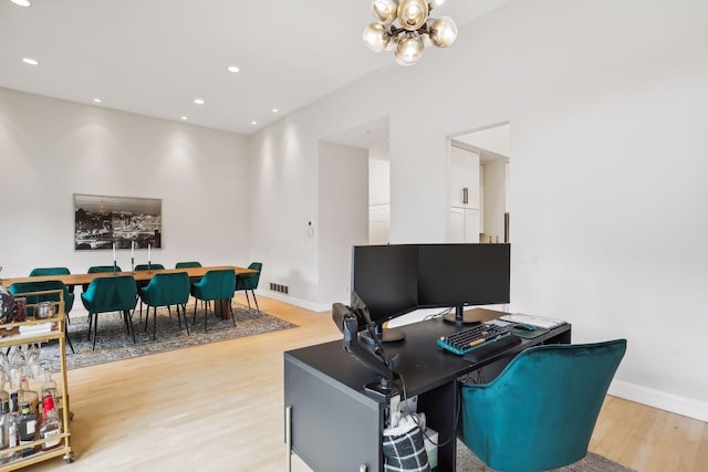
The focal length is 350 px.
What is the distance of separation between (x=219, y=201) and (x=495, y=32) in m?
6.02

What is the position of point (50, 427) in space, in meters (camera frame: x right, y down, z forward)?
(-1.72, 1.09, 1.97)

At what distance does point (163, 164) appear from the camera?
22.2ft

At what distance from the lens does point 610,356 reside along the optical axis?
129 cm

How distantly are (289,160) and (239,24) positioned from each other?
9.68 feet

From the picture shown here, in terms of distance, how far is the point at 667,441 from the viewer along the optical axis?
2160 millimetres

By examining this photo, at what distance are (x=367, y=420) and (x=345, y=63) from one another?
4450 millimetres

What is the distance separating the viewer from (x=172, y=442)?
2197 millimetres

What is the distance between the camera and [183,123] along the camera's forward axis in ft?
22.9

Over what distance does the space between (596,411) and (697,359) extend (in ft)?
5.58

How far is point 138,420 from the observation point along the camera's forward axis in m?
2.45

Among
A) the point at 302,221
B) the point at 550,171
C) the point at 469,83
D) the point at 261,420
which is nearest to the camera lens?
the point at 261,420

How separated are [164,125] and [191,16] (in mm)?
3814

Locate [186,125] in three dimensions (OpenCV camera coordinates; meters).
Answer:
(-3.39, -2.24, 7.03)

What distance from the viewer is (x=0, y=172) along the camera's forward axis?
5.30m

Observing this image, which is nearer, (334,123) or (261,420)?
(261,420)

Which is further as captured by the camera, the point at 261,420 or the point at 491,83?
the point at 491,83

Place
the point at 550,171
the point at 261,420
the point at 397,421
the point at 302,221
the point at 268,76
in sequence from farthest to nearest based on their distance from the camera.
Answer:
the point at 302,221, the point at 268,76, the point at 550,171, the point at 261,420, the point at 397,421

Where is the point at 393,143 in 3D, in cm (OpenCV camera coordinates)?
(51, -121, 451)

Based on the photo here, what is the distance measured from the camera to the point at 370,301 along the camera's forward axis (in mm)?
1637

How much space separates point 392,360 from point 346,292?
4928 mm

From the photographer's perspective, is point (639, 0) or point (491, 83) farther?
point (491, 83)

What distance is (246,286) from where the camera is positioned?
5441mm
